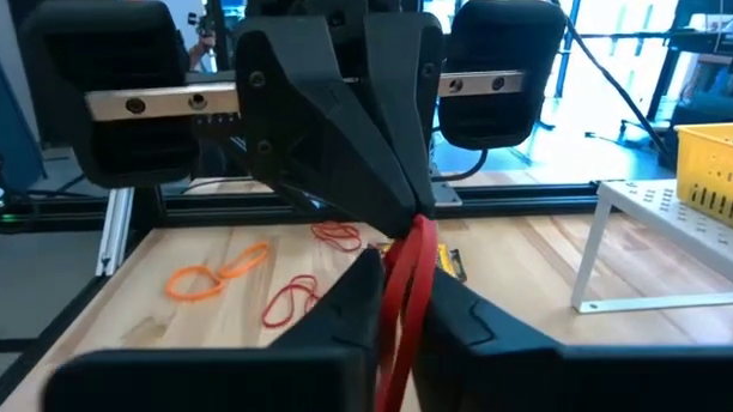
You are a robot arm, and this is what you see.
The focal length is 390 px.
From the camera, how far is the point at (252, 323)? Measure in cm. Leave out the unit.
37.6
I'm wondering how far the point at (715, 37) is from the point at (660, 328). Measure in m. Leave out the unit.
3.858
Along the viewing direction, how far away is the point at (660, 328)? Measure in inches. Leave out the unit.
14.7
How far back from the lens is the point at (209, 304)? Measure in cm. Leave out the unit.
40.0
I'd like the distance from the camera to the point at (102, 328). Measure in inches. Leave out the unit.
14.4
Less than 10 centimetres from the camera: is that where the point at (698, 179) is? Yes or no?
no
